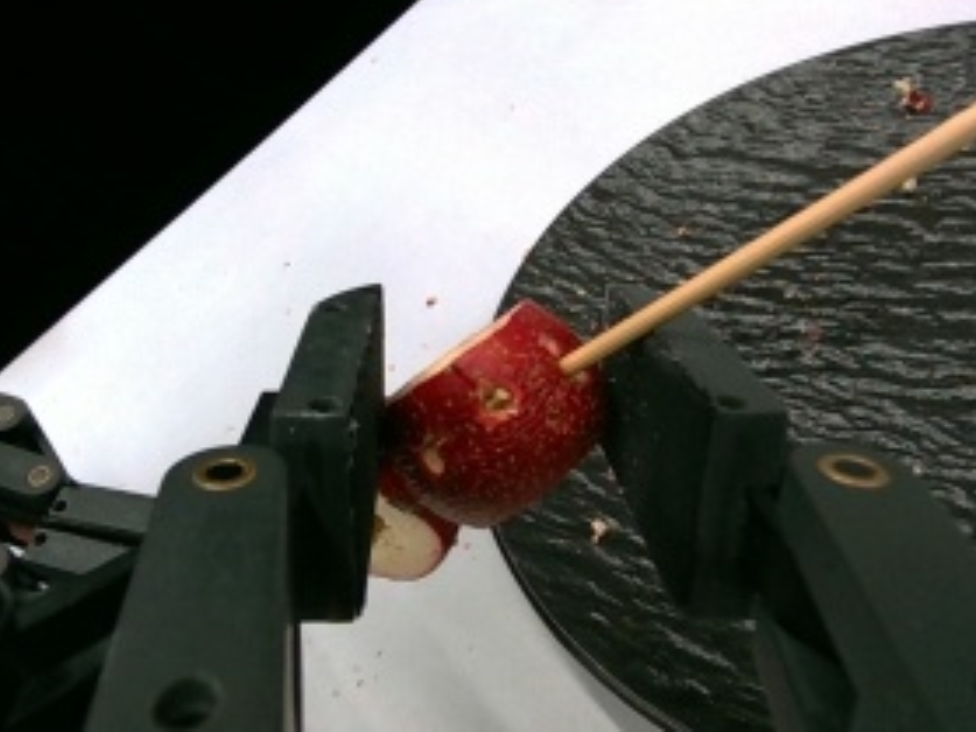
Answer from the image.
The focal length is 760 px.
Width of the fruit located at column 491, row 425 please. Reply in plain English.
Answer:
0.9 inches or so.
I want to know how far the fruit located at column 491, row 425 is from the dark textured plate located at column 949, row 334. Reply in plain English.
Answer:
5.6 inches or so.
Farther one, the dark textured plate or the fruit located at column 491, row 425? Reply in plain English.
Answer:
The dark textured plate.
